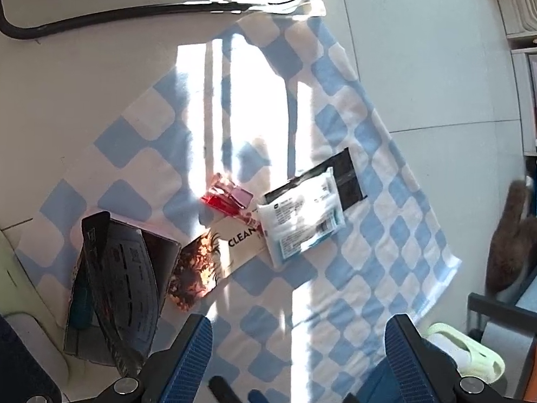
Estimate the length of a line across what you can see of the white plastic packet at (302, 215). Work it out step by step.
Physical size ≈ 9.6 cm
Edge pixels: (288, 190), (317, 242)
Apparent size = √((317 - 288)² + (242 - 190)²) = 60 px
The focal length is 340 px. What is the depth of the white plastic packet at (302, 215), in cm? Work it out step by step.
Depth = focal length × physical size / apparent size = 340 × 9.6 / 60 = 54.4 cm
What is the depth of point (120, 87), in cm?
35.4
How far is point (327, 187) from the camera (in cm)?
53.2
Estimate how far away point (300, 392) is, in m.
0.582
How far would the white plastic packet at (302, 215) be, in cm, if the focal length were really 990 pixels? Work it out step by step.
Depth = focal length × physical size / apparent size = 990 × 9.6 / 60 = 158.4 cm
